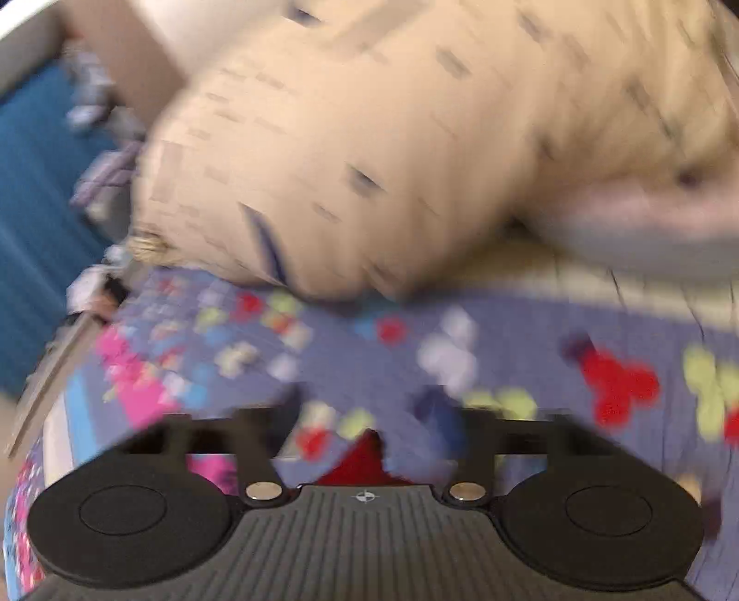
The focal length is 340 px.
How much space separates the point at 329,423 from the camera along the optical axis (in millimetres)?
345

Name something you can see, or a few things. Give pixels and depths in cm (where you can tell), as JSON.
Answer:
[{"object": "red sweater", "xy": [360, 462]}, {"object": "cream star-print pillow", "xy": [415, 138], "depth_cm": 24.3}, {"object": "pale duvet", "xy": [647, 222], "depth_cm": 20.7}]

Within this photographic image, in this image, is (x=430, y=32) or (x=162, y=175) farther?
(x=162, y=175)

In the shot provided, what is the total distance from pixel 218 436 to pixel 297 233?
27.1cm

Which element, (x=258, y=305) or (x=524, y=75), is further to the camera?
(x=258, y=305)

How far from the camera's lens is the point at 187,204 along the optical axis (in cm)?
55.7

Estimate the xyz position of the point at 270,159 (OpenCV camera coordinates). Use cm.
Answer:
(-10.0, -15.7, 32.8)

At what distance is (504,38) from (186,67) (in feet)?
6.458

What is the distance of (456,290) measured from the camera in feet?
1.237

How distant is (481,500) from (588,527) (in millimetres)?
21

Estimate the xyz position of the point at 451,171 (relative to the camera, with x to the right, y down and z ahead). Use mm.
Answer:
(65, -107, 247)

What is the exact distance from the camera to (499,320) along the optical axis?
322 millimetres

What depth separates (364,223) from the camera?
0.949 ft

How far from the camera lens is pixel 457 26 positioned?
0.697 ft

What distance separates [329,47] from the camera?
307mm

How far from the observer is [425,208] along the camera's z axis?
0.269m

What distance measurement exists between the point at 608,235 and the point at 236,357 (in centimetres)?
51.9

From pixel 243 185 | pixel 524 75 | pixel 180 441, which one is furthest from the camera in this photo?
pixel 243 185
